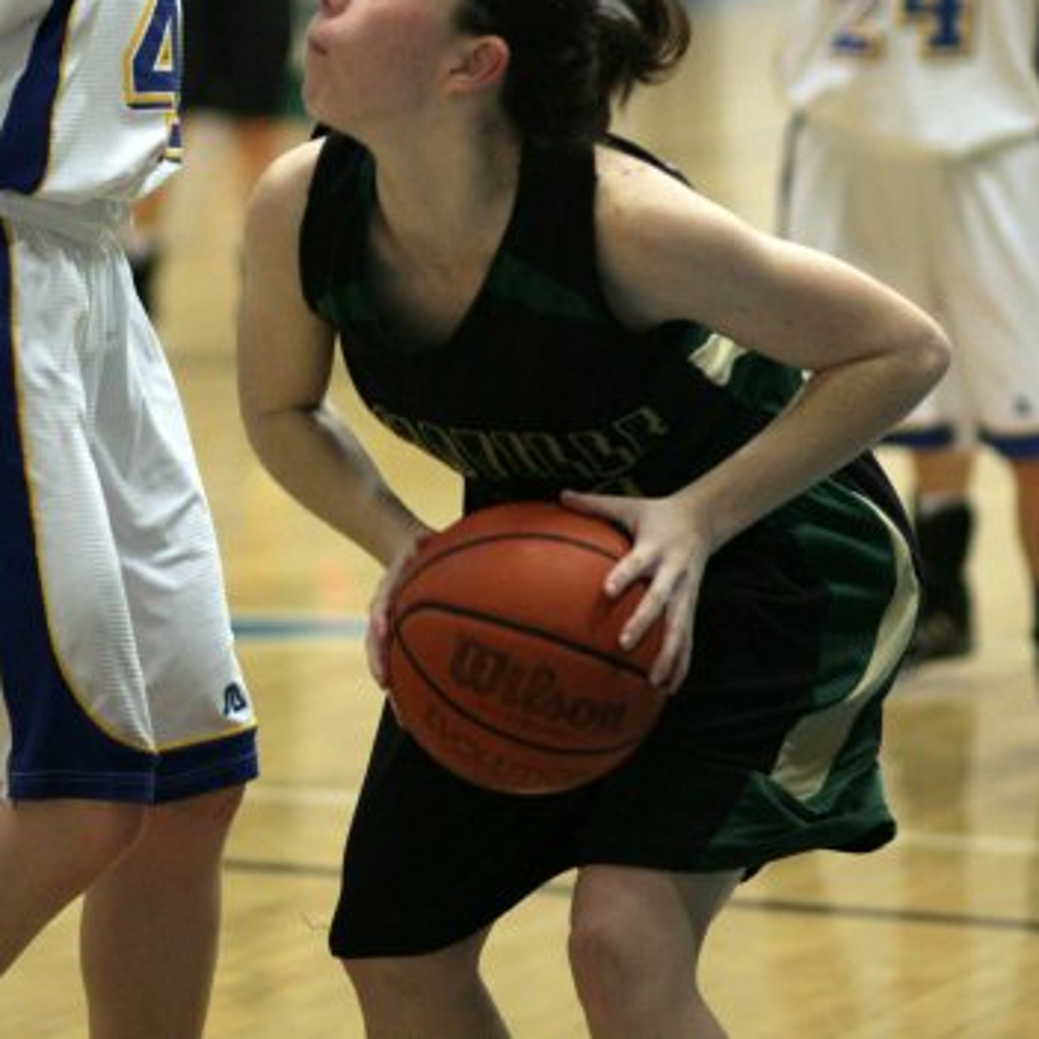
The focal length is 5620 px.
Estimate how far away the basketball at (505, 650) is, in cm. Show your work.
Edges: (525, 502), (525, 797)
Physical size ≈ 26.3 cm
Size in pixels = 797 − 502 = 295 px
Depth = focal length × physical size ÷ size in pixels = 5620 × 26.3 ÷ 295 = 501.0 cm
